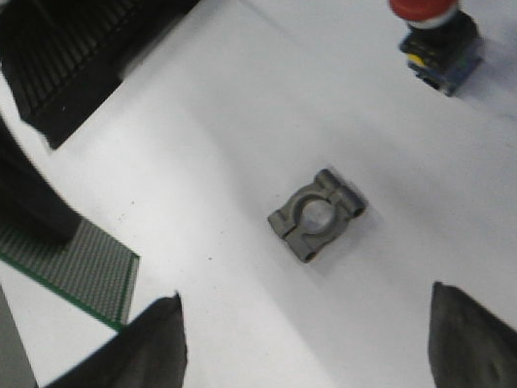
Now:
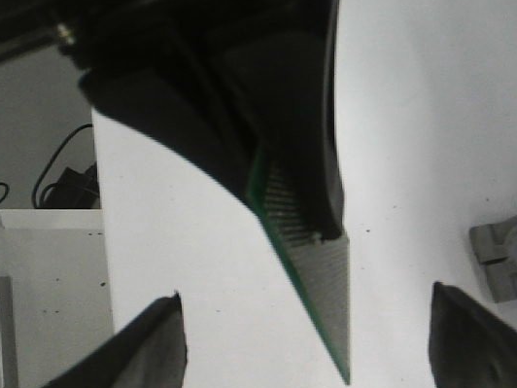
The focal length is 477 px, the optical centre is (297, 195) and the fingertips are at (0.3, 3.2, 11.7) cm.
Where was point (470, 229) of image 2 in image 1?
[267, 218]
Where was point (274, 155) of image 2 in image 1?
out of view
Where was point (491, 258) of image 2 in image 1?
[285, 231]
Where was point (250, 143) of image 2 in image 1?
out of view
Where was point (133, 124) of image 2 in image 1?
out of view
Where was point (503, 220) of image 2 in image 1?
[286, 202]
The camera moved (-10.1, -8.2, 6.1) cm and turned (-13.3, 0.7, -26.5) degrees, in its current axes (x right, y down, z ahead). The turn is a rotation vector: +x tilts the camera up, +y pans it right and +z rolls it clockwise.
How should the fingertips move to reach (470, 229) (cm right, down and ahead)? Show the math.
In image 1: (267, 218)
Lens distortion: small
Without the rotation = (267, 218) rotated by (13.3, -0.7, 26.5) degrees = (279, 93)
Shift in x = 279 - 470 = -191 px
Pixels from centre = 279 - 297 = -18 px
Depth = (focal length * move right - pixels from centre * move ahead) / shift = (477 * (-10.1) - (-18) * 6.1) / (-191) = (-4817.7 - (-109.8)) / (-191) = -4707.9 / (-191) = 24.6 cm
Right of the camera = (x - centre x) * depth / focal length = (470 - 297) * 24.6 / 477 = 8.9 cm
Down from the camera = (y - centre y) * depth / focal length = (229 - 195) * 24.6 / 477 = 1.8 cm
Offset = (right, down, depth) - fingertips = (8.9, 1.8, 24.6) - (0.3, 3.2, 11.7) = (8.6, -1.4, 12.9) cm
If I closed now, would that point be between the fingertips? no
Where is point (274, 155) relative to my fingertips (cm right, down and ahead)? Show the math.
In image 1: out of view, so can't triangulate
Depth ≈ 10.9 cm
Right of the camera = (x - centre x) * depth / focal length = (274 - 297) * 10.9 / 477 = -0.5 cm
Down from the camera = (y - centre y) * depth / focal length = (155 - 195) * 10.9 / 477 = -0.9 cm
Offset = (right, down, depth) - fingertips = (-0.5, -0.9, 10.9) - (0.3, 3.2, 11.7) = (-0.8, -4.1, -0.8) cm
If I closed now, would that point be between the fingertips? no
